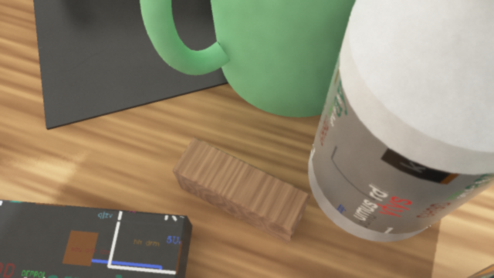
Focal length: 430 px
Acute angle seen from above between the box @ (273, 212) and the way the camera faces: 59°
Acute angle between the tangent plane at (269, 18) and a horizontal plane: 90°
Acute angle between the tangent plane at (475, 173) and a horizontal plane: 89°
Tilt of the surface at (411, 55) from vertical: 32°
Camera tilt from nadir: 25°
